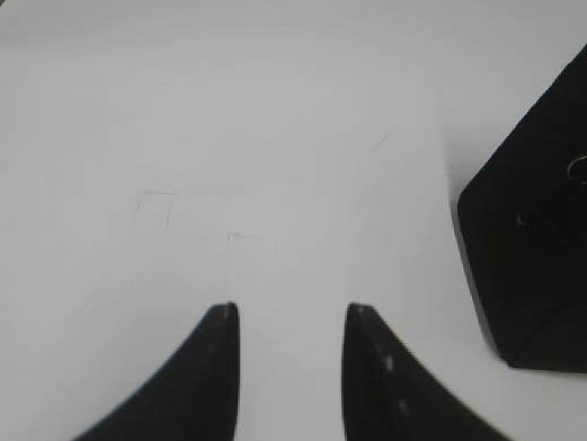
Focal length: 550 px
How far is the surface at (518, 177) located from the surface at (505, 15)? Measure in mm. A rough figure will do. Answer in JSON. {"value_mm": 337}
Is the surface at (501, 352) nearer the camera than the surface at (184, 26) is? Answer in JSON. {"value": true}
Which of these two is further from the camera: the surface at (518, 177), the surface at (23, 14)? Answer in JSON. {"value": "surface at (23, 14)"}
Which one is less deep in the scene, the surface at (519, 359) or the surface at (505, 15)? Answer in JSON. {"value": "surface at (519, 359)"}
